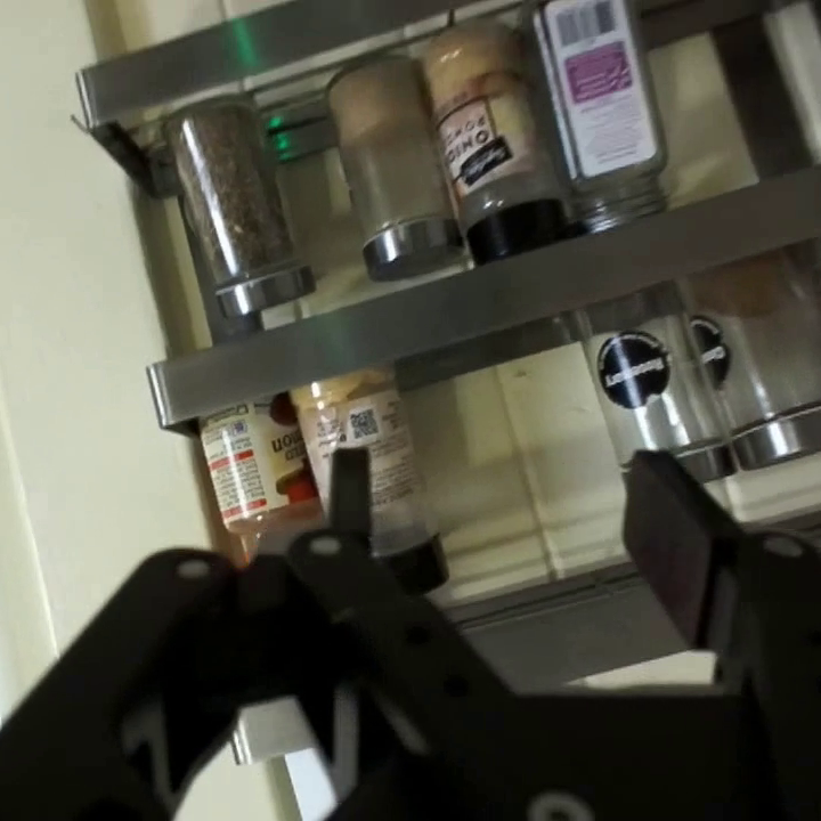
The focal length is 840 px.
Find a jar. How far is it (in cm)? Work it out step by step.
Pixel: (261, 275)
Edge pixels: (190, 220), (279, 190)
Size in the image = sqrt((279 - 190)**2 + (220 - 190)**2) = 94 px
Real size ~ 4.1 cm
Depth = focal length * real size / size in the image = 840 * 4.1 / 94 = 36.6 cm
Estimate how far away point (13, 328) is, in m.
0.397
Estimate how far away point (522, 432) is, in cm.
38.4
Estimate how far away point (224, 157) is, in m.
0.355
